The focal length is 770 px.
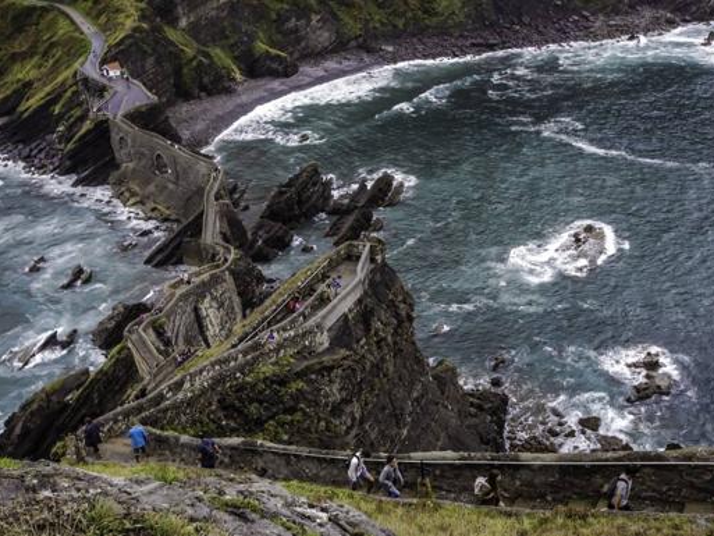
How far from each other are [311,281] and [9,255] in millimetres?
40749

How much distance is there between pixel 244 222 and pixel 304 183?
6.73 meters

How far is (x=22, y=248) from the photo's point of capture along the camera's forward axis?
69.4 m

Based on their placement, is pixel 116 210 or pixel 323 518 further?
pixel 116 210

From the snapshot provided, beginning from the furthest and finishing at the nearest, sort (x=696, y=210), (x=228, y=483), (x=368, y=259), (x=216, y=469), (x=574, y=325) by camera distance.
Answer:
(x=696, y=210), (x=574, y=325), (x=368, y=259), (x=216, y=469), (x=228, y=483)

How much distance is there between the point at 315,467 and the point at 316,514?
27.5 ft

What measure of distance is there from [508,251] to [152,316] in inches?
1322

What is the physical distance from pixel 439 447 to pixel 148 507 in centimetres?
2699

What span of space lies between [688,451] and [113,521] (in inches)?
593

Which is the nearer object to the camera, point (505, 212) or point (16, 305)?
point (16, 305)

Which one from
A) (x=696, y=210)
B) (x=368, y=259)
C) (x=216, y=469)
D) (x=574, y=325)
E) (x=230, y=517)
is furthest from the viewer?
(x=696, y=210)

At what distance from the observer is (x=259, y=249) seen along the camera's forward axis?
65.2m

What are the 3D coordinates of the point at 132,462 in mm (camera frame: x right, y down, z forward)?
(-7320, 6364, 25053)

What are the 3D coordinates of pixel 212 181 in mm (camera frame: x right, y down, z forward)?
(-12627, -7526, 67021)

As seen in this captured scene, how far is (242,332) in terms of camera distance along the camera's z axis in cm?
3606

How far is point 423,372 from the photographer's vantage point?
41169 millimetres

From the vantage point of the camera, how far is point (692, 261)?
61.1 metres

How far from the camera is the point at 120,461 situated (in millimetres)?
25682

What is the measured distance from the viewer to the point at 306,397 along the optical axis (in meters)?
31.9

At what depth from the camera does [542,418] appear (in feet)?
152

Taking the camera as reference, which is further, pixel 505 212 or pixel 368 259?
pixel 505 212

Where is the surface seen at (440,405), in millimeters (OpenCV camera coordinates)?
(4411, 7286, 40873)

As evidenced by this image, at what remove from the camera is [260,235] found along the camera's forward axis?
66.8 metres
